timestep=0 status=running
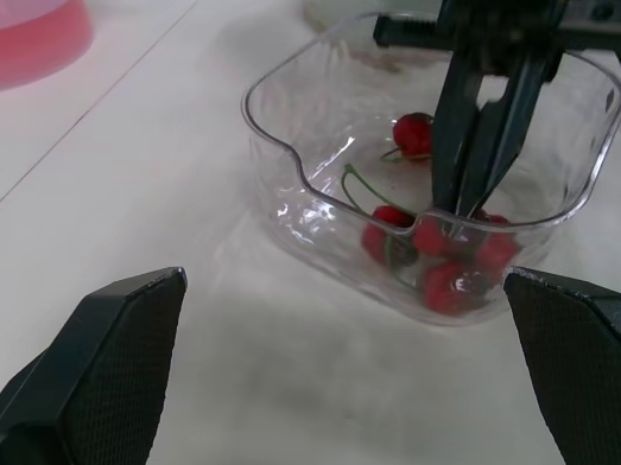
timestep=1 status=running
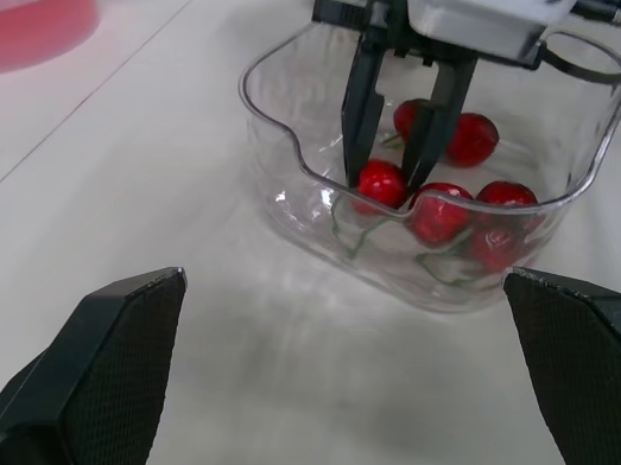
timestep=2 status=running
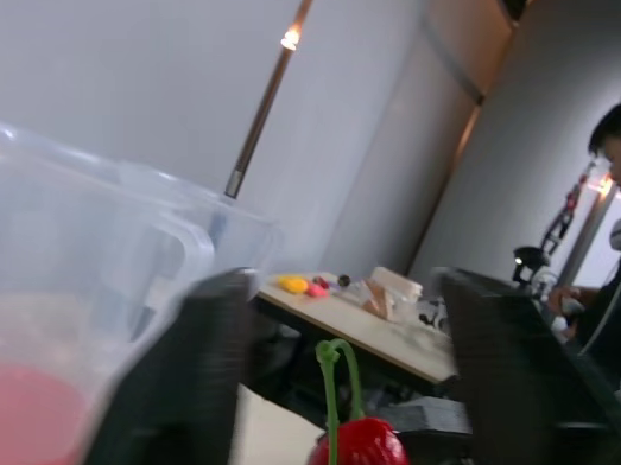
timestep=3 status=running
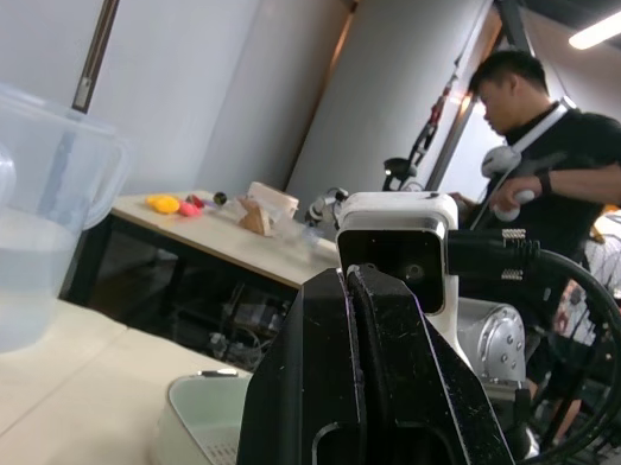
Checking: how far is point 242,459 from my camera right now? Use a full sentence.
From the look of it, point 242,459 is 2.4 inches from the camera.

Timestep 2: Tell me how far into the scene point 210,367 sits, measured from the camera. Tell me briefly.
From the lens, point 210,367 is about 2.5 inches away.

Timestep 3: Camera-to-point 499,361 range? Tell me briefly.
The picture puts point 499,361 at a depth of 10.9 inches.

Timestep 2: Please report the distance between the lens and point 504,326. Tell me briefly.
The distance from the camera to point 504,326 is 2.8 inches.

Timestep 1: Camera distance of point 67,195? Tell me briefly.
Point 67,195 sits 10.6 inches from the camera.

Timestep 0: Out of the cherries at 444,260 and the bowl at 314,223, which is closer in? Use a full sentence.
Of the cherries at 444,260 and the bowl at 314,223, the lower depth value goes to the cherries.

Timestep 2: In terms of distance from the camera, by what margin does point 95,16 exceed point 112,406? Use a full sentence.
Along the optical axis, point 95,16 is offset behind point 112,406 by 30.9 inches.

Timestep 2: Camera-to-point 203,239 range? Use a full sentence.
The estimated depth of point 203,239 from the camera is 13.7 inches.

